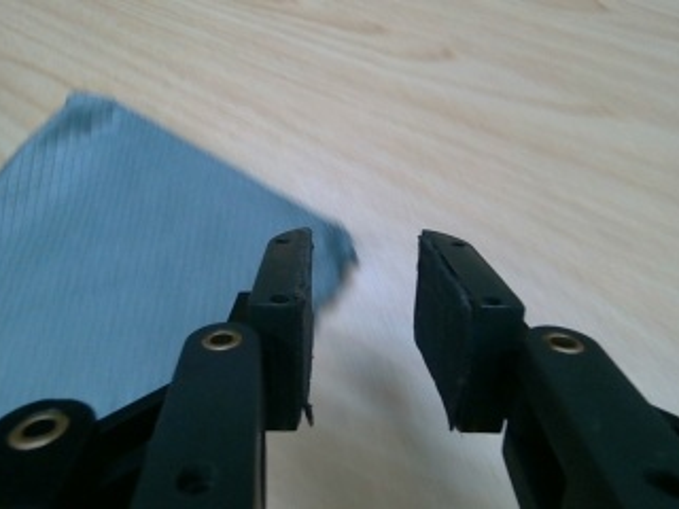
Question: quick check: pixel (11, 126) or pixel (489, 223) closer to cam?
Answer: pixel (489, 223)

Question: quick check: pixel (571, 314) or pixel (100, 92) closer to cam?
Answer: pixel (571, 314)

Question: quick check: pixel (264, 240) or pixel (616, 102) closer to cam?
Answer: pixel (264, 240)

